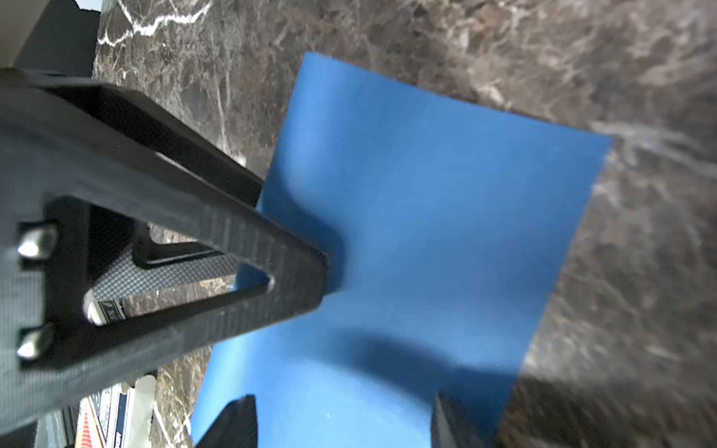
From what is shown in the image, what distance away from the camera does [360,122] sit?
101mm

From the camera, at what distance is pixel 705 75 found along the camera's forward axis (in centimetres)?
6.8

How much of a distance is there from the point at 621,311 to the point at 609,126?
0.111ft

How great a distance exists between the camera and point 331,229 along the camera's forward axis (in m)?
0.106

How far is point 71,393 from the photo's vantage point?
6.9cm

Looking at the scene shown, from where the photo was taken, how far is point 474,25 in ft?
0.317

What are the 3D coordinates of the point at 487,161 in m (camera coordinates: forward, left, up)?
(0.091, -0.030, 0.014)

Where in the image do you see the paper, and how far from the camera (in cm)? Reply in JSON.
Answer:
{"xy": [436, 199], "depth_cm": 9.6}

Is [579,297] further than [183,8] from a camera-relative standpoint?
No

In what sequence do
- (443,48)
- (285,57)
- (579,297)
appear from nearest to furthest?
1. (579,297)
2. (443,48)
3. (285,57)

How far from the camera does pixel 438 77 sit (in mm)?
104

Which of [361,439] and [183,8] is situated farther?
[183,8]

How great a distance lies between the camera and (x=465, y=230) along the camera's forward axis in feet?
0.308

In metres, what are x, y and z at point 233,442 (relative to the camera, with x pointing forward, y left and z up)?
(0.079, 0.026, -0.041)

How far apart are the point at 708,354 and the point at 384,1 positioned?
0.362 ft

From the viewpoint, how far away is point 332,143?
103 mm

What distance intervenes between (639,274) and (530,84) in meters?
0.043
